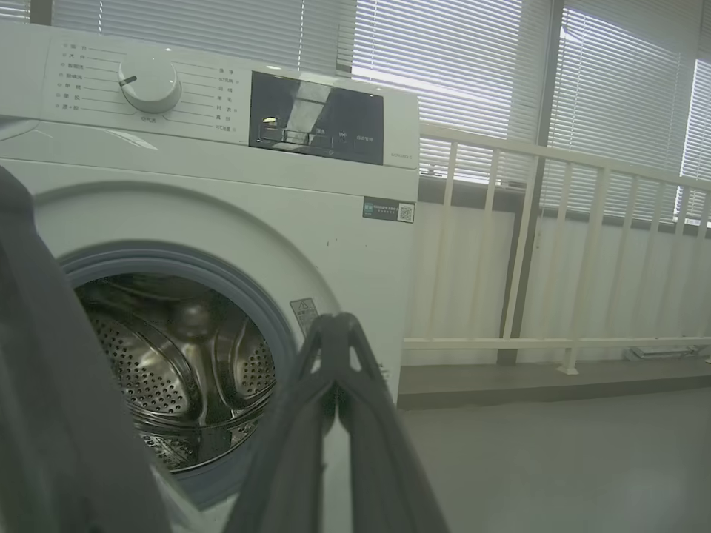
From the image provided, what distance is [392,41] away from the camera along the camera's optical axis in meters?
1.241

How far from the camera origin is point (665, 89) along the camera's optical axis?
1584 mm

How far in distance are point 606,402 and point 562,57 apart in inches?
53.52

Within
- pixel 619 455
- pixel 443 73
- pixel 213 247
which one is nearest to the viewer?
pixel 213 247

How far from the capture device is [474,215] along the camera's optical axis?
1.387 metres

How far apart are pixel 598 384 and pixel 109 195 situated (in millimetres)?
1689

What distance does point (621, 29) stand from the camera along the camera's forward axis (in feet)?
4.840

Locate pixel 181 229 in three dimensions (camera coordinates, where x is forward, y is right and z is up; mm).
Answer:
(361, -174, 37)

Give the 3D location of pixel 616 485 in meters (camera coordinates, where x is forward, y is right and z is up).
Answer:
(0.966, 0.681, -0.573)

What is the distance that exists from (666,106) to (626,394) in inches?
49.52

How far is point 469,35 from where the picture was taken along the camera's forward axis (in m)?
1.307

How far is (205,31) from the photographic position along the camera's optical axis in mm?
1046

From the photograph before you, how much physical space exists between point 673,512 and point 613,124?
1390 millimetres

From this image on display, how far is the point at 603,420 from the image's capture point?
1.299 meters

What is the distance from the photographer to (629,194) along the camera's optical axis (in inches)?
57.06

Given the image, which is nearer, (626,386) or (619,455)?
(619,455)

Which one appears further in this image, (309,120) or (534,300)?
(534,300)

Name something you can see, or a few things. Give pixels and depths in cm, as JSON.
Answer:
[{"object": "white railing", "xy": [583, 244], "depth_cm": 145.5}]
